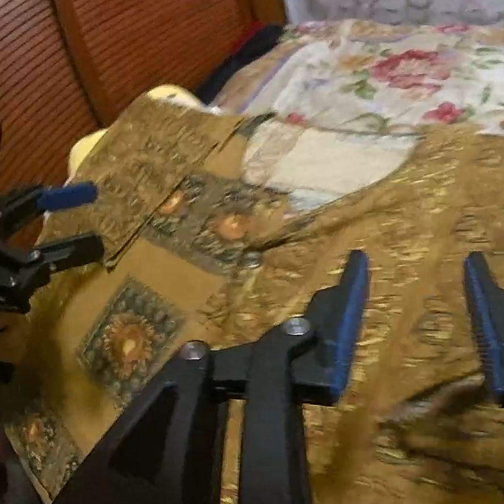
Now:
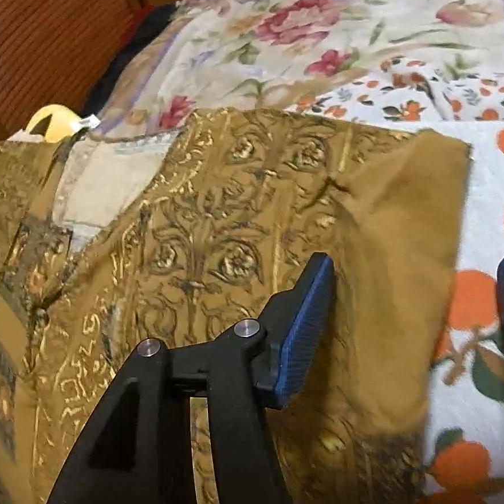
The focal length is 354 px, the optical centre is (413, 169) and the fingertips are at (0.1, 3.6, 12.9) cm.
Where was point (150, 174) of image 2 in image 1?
[395, 162]
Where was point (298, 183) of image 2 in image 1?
out of view
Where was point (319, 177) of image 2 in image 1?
out of view
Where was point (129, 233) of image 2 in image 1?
[388, 201]
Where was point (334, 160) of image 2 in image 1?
out of view
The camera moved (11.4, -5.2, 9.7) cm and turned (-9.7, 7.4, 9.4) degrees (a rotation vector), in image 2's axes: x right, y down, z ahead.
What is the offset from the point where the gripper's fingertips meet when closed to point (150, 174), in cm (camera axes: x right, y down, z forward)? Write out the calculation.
Same point in image 1: (395, 162)
Lens distortion: too large to triangulate
Depth ≈ 18.3 cm
Right of the camera ≈ -17.1 cm
Down from the camera ≈ 0.4 cm
Offset = (right, down, depth) - fingertips = (-17.1, 0.4, 18.3) - (0.1, 3.6, 12.9) = (-17.2, -3.2, 5.4) cm
Would the fingertips close on that exact spot? no
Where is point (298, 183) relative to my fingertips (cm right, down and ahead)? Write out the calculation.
Same point in image 1: out of view, so can't triangulate
Depth ≈ 16.0 cm
Right of the camera ≈ -5.4 cm
Down from the camera ≈ 0.7 cm
Offset = (right, down, depth) - fingertips = (-5.4, 0.7, 16.0) - (0.1, 3.6, 12.9) = (-5.5, -2.9, 3.1) cm
Would the fingertips close on that exact spot? no
